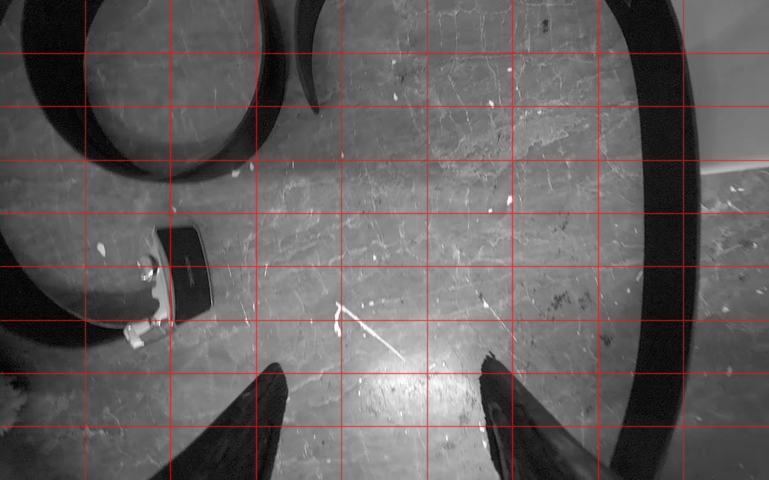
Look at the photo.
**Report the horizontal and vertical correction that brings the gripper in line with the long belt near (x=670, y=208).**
right by 20.2 centimeters; up by 1.6 centimeters

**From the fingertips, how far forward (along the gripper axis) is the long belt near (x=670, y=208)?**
roughly 11.3 centimeters

